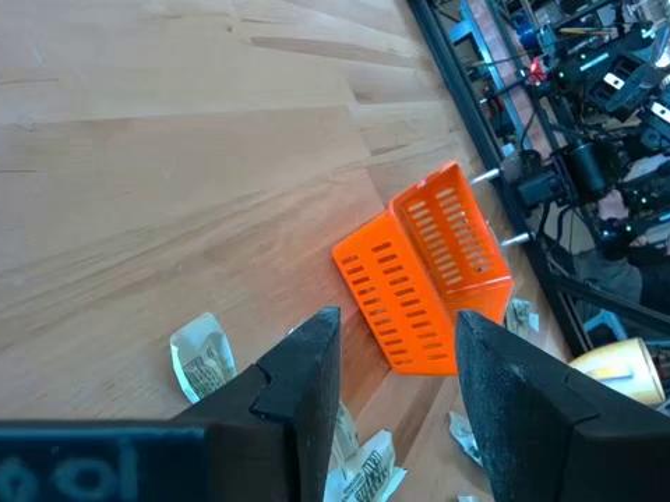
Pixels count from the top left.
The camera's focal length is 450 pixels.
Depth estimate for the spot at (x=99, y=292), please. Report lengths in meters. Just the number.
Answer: 0.163
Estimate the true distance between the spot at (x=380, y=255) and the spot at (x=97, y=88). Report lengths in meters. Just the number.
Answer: 0.153
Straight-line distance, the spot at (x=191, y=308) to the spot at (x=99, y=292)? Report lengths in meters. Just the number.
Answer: 0.037
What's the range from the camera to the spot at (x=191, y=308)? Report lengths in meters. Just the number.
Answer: 0.190
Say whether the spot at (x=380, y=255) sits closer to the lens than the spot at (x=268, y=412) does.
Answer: no
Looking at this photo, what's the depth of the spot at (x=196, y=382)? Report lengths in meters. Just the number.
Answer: 0.172
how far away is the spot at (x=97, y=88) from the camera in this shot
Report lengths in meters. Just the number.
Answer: 0.193
